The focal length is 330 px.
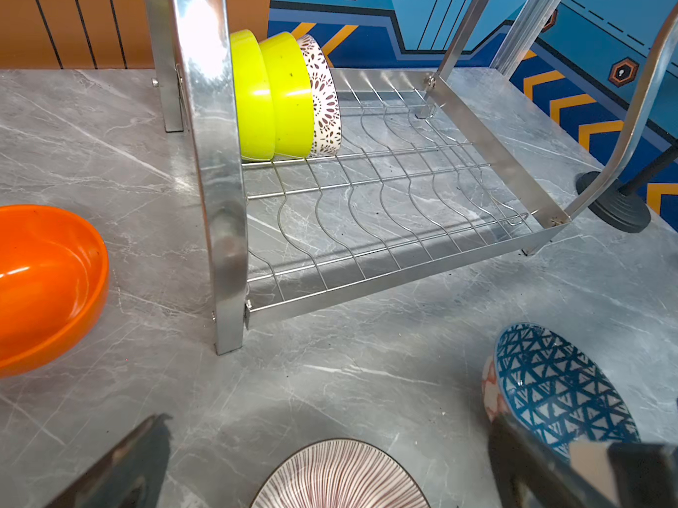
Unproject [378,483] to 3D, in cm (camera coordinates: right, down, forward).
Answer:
(2.4, 13.1, 20.7)

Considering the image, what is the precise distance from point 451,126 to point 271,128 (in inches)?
14.70

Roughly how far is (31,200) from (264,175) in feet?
0.705

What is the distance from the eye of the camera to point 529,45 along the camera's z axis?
73.7cm

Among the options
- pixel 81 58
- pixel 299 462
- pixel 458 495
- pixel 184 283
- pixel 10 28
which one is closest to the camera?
pixel 299 462

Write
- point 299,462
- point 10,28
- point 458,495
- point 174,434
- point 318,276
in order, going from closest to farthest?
point 299,462, point 174,434, point 458,495, point 318,276, point 10,28

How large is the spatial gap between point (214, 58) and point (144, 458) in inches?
5.03

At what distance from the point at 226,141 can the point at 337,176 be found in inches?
10.97

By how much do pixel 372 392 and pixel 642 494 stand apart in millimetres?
176

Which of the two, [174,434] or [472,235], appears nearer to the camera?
[174,434]

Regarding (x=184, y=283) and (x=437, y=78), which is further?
(x=437, y=78)

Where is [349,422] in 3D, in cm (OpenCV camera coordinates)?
(0.8, 12.2, 26.1)

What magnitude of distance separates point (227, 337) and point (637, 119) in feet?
1.301

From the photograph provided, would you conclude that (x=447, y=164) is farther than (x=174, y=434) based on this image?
Yes

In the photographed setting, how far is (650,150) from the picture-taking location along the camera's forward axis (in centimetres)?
61.3

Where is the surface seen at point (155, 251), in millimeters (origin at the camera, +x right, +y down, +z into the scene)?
(-167, -3, 296)

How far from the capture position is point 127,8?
0.399 m

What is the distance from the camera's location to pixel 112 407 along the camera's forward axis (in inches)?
8.90

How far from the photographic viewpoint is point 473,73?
70.9cm

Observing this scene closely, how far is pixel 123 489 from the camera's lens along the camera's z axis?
0.235 feet

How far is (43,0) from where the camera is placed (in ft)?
1.173

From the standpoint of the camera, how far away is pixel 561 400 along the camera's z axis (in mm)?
264

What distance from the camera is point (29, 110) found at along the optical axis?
345mm
